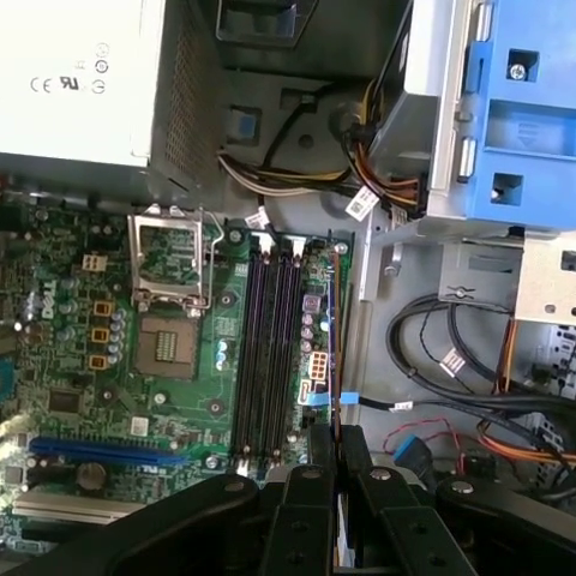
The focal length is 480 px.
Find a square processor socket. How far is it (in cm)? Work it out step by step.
Location: (167, 339)
Edge pixels: (138, 344), (195, 350)
Span in the image = √((195 - 138)² + (350 - 344)²) = 57 px
Physical span ≈ 4.0 cm
Depth = focal length × physical span / span in the image = 480 × 4.0 / 57 = 33.7 cm
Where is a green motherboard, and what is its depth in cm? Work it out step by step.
Location: (127, 377)
Edge pixels: (16, 378), (305, 403)
Span in the image = √((305 - 16)² + (403 - 378)²) = 290 px
Physical span ≈ 20.2 cm
Depth = focal length × physical span / span in the image = 480 × 20.2 / 290 = 33.4 cm
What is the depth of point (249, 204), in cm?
33.0
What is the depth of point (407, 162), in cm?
27.6
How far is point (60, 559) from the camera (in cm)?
7.8
